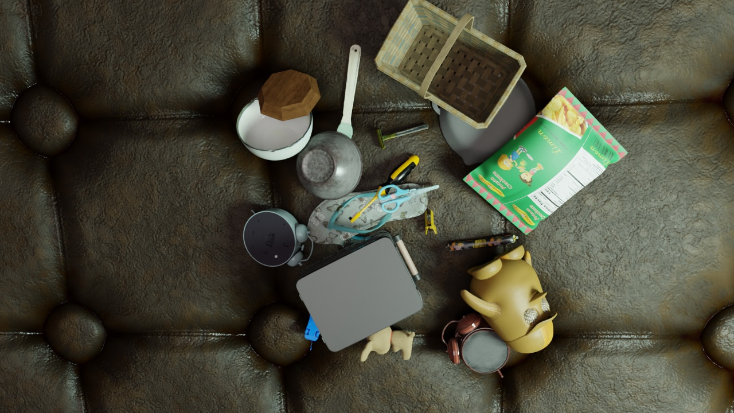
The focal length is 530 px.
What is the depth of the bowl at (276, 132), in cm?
106.8
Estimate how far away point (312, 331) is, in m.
1.179
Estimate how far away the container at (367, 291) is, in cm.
107.3
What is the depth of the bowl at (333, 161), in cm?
107.8
